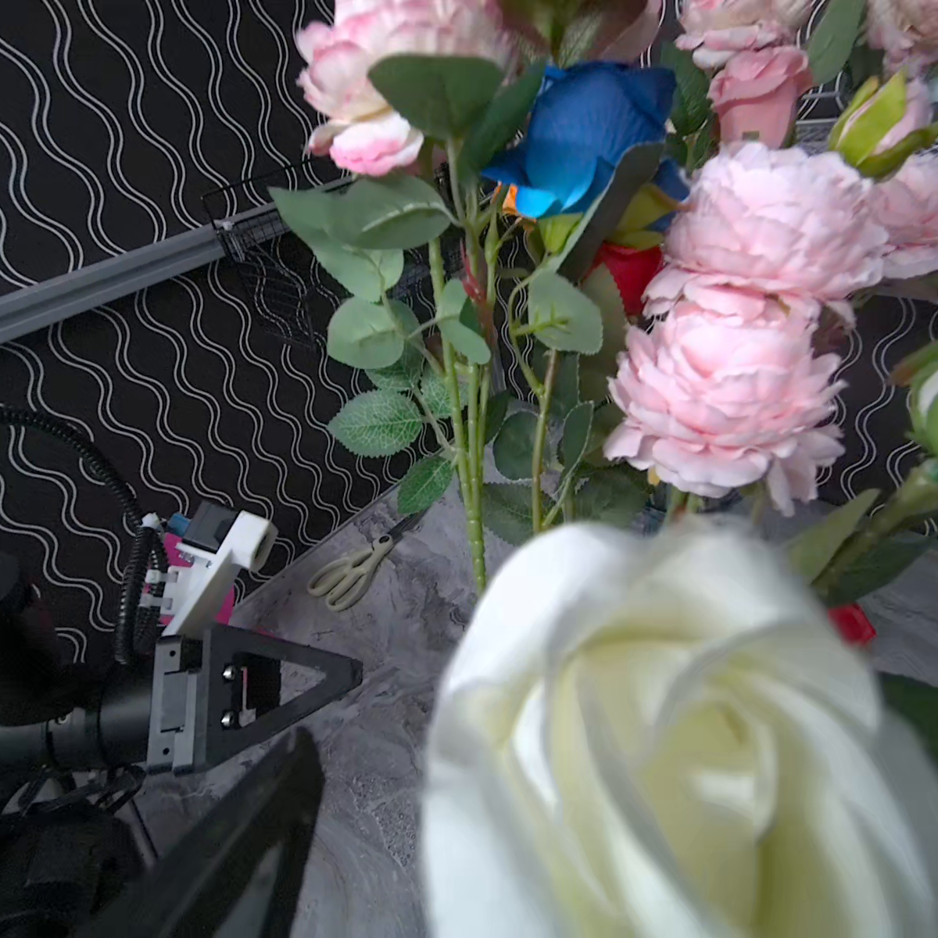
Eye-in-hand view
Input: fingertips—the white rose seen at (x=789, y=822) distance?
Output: 4.3 cm
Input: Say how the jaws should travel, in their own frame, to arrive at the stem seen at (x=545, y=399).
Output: right 0.9 cm, up 1.7 cm, forward 12.3 cm
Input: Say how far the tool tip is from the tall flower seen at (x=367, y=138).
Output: 16.6 cm
